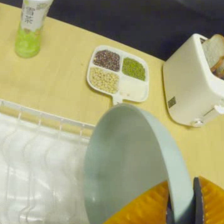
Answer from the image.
### Who is nearer to the camera, the spot at (94, 26) or the white toaster near (198, 86)?
white toaster near (198, 86)

### Estimate depth: the wooden table near (55, 77). Use m.
0.440

### Camera distance of the spot at (194, 78) (m)?
0.400

### How far back from the lens is the spot at (119, 52) (m)?
0.542

### Tell me how far into the scene the spot at (145, 221) sits, measured from the camera. Use m.
0.092

### Please report how much more distance separates the camera from the spot at (123, 26) than from the spot at (70, 96). Use m.
0.147

### From this vantage point, how far off is the spot at (75, 108) (m)?
0.416

